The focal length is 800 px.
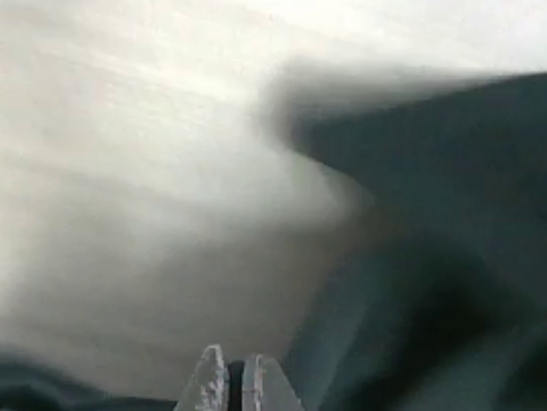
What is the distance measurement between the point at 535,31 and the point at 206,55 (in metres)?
0.158

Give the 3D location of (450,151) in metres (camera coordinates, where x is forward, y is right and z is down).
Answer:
(0.335, 0.073, -0.022)

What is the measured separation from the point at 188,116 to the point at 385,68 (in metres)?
0.094

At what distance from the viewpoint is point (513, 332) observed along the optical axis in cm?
28.3

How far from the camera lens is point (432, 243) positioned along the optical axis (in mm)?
309

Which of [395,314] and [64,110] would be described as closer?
[395,314]

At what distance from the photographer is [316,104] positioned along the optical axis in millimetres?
368

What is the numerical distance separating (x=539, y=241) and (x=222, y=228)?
0.135 metres

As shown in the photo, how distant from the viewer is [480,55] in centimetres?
38.3

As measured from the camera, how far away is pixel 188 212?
14.02 inches

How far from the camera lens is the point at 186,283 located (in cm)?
35.6

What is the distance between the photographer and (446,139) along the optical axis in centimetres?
33.8

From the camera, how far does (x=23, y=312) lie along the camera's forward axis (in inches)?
13.47

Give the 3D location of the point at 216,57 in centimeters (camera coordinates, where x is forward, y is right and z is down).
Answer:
(35.9, -2.5, -6.4)

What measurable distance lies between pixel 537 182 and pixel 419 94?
0.076 metres

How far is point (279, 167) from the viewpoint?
1.195 ft

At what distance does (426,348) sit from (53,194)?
0.170 meters

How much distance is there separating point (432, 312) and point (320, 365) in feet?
0.159

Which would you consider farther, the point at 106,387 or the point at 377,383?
the point at 106,387

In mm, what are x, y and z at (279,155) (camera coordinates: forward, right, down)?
(364, 3, -22)

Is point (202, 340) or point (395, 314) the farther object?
point (202, 340)
